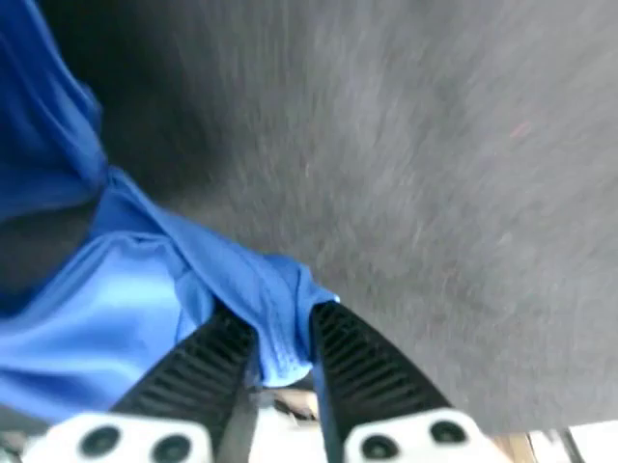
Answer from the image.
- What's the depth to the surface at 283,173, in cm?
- 16.7 centimetres
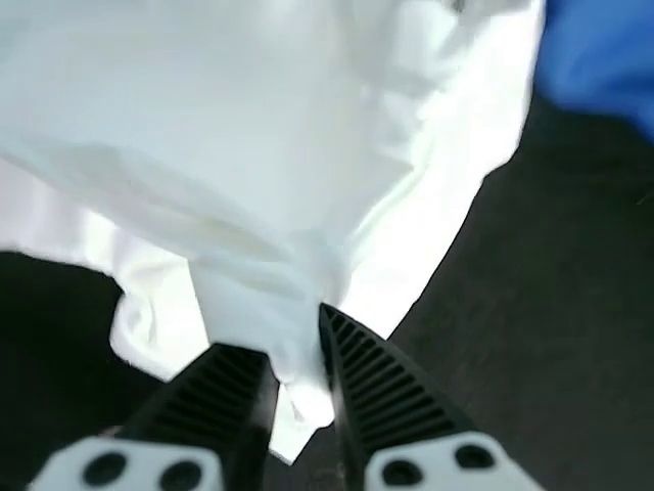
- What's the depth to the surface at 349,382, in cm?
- 9.9 centimetres
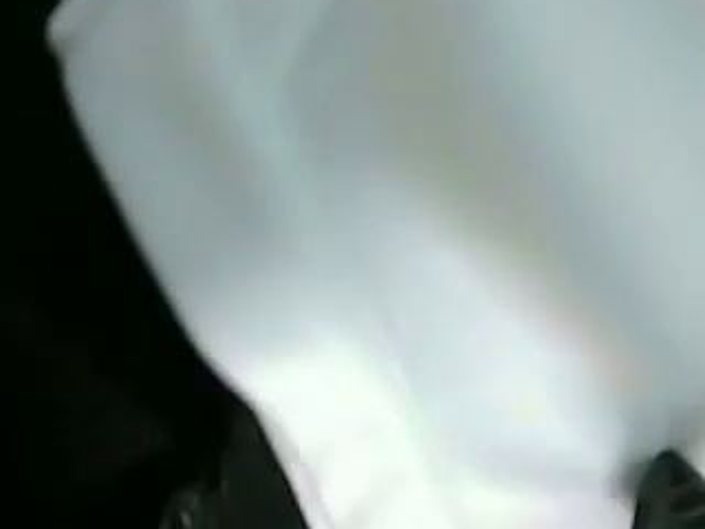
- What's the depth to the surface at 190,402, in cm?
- 13.5 centimetres
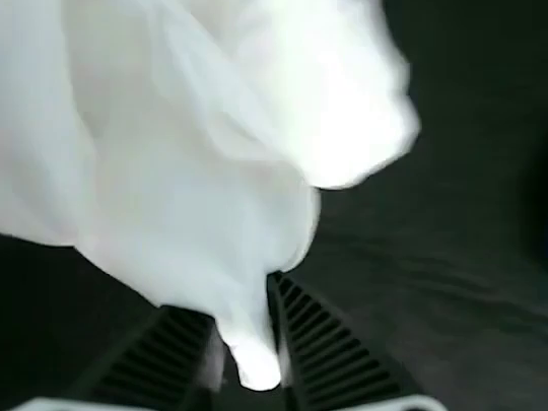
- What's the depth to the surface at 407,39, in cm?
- 17.6 centimetres
